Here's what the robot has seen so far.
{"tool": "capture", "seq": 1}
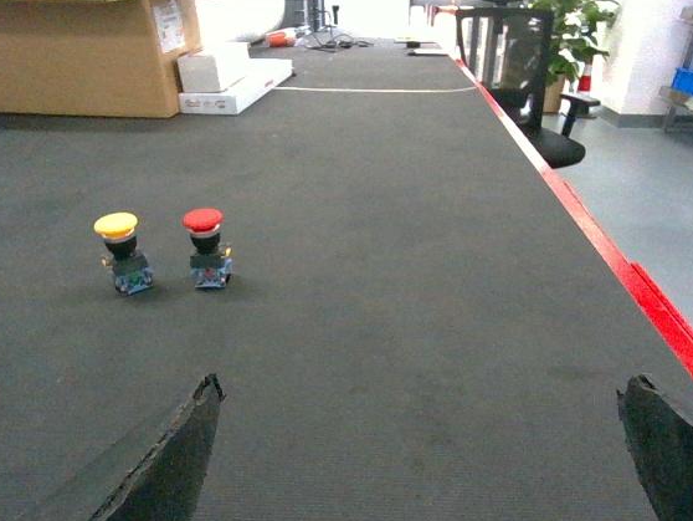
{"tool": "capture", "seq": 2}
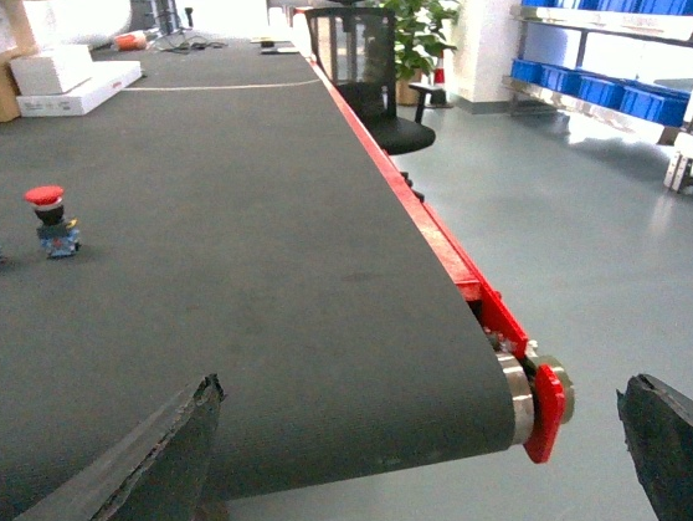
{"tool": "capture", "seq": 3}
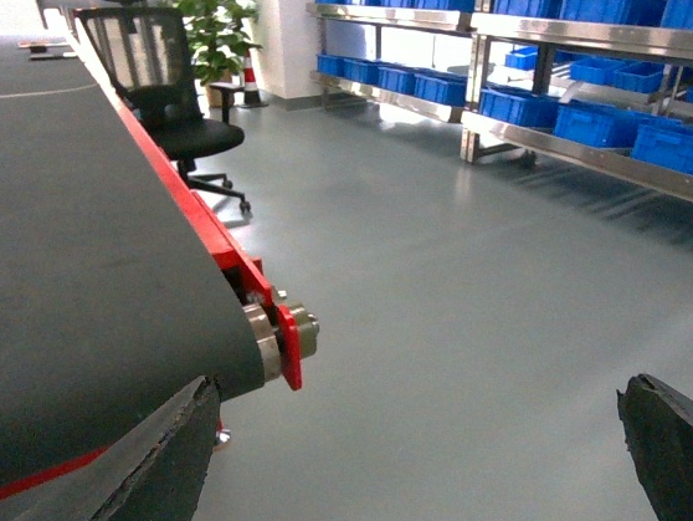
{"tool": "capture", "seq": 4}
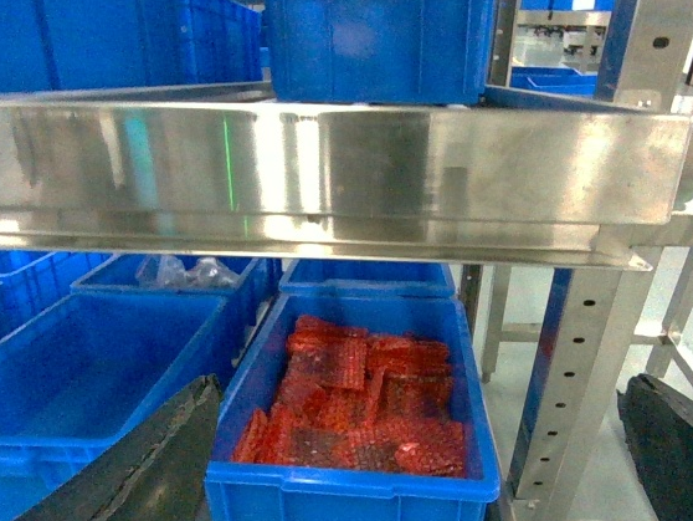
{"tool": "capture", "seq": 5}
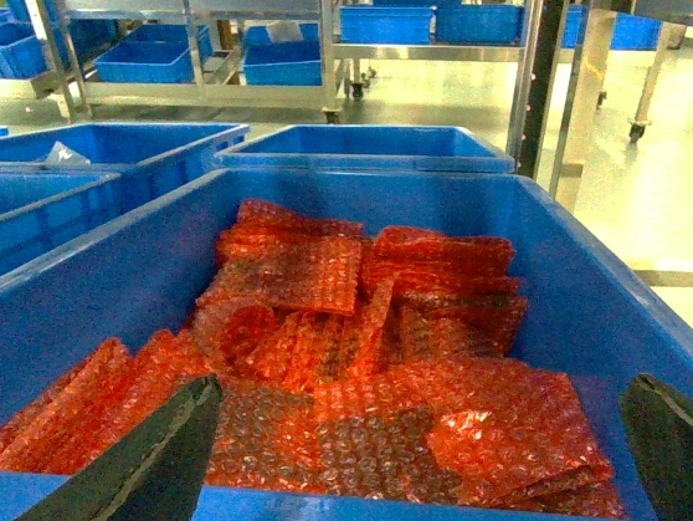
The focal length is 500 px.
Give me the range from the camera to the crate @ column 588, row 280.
0.302 m
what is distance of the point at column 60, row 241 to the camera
0.471 m
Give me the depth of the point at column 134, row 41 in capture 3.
2.490 m
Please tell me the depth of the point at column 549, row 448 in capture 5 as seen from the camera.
0.235 m
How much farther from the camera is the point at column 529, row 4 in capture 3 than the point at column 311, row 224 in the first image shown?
1.946 m
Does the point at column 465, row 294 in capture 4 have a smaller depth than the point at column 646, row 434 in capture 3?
No
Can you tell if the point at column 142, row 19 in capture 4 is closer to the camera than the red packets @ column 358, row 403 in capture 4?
Yes
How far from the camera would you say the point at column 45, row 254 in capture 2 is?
0.617 m
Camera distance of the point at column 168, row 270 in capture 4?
1.204 m
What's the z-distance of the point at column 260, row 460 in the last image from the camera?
0.245 m
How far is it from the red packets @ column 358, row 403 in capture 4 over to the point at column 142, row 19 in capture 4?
0.628 m
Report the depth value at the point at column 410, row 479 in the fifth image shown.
0.231 m
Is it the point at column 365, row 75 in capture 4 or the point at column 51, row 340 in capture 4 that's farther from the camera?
The point at column 51, row 340 in capture 4
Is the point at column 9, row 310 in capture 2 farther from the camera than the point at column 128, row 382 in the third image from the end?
Yes
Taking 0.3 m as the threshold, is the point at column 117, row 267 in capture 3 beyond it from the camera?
Yes
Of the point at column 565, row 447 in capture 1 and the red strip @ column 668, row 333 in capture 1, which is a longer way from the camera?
The red strip @ column 668, row 333 in capture 1
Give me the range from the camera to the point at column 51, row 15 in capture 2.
1.447 m
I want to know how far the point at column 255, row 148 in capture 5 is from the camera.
0.726 m
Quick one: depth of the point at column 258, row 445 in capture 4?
0.669 m
